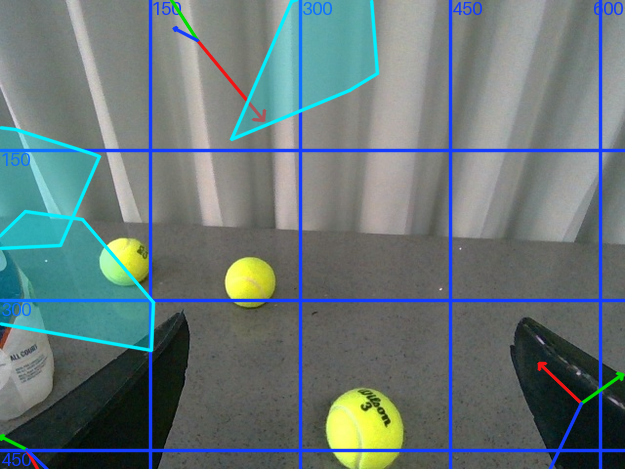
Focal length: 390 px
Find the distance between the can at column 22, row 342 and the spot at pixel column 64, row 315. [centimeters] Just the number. 17.4
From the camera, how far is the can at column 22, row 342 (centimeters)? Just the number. 35.6
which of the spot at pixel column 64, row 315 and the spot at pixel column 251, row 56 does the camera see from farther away spot at pixel column 251, row 56
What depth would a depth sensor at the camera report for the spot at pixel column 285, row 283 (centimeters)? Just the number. 58.4
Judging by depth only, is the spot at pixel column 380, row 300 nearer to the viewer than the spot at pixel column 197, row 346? No.
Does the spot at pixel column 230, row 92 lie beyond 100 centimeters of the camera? No.
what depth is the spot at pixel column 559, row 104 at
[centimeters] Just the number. 61.6
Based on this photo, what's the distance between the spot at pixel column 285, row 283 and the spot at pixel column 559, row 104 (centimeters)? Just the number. 51.9
